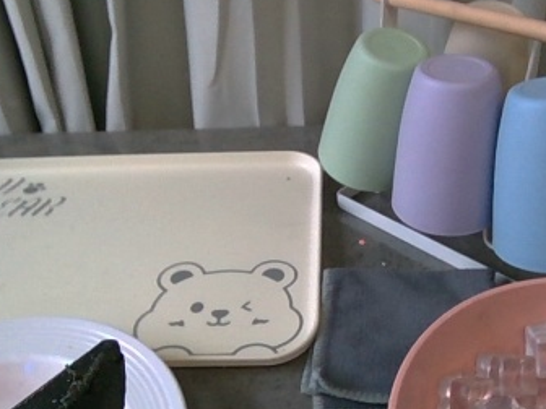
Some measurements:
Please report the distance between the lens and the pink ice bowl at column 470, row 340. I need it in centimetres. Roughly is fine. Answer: 31
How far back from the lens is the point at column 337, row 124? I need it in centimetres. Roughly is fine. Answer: 48
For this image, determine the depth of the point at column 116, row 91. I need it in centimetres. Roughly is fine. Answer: 69
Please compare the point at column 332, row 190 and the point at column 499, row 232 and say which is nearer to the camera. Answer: point at column 499, row 232
